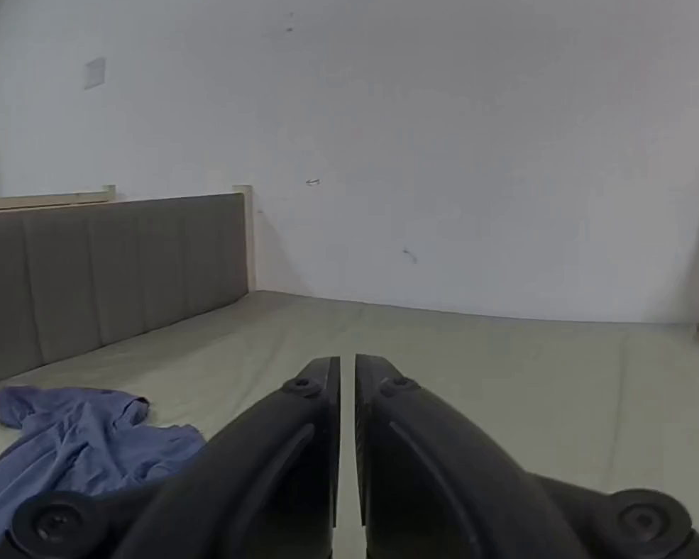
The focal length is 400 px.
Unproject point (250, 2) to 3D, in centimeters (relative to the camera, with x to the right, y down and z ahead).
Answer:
(-38.4, -103.1, 123.8)

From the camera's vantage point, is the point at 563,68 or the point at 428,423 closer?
the point at 428,423

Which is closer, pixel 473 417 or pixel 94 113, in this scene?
pixel 473 417

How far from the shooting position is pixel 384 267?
127.3 centimetres

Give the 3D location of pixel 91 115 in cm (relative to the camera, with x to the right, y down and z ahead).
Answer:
(-141.6, -82.1, 176.1)

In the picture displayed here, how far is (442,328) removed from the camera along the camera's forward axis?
107.9 centimetres

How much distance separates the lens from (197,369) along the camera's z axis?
84.6cm

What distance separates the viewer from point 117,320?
93.5 centimetres

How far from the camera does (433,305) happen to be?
1.237 m

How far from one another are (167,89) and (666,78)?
1.855 m

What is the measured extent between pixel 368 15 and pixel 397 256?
78.3 cm

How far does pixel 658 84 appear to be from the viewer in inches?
31.58

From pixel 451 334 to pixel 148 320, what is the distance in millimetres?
815

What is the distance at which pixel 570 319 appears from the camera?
3.508 feet

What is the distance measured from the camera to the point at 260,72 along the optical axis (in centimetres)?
128.8

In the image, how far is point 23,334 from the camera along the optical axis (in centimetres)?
69.7

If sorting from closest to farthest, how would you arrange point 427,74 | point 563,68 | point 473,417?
point 473,417 < point 563,68 < point 427,74

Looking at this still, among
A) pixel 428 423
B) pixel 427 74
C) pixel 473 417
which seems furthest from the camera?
pixel 427 74

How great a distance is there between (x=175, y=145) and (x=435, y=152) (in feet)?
3.570

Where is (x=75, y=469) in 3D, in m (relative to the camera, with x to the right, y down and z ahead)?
(-0.385, 0.297, 0.463)

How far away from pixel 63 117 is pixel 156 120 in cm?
98.0

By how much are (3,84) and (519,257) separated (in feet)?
13.129

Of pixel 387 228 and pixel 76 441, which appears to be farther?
pixel 387 228
